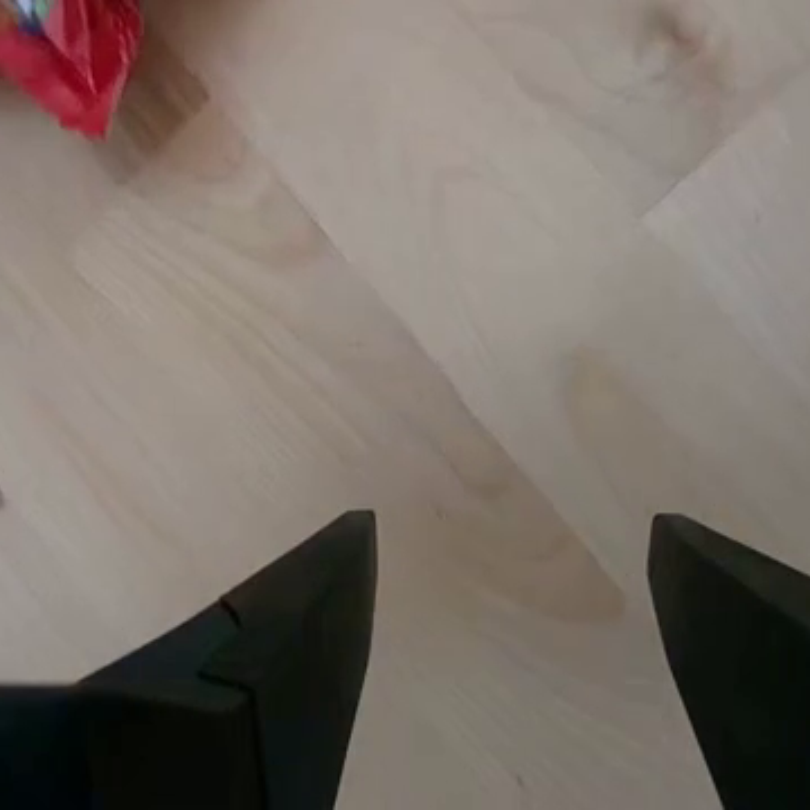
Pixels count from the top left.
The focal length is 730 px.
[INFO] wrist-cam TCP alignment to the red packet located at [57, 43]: Left 3.3 inches; up 2.8 inches
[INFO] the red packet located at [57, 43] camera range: 5.2 inches
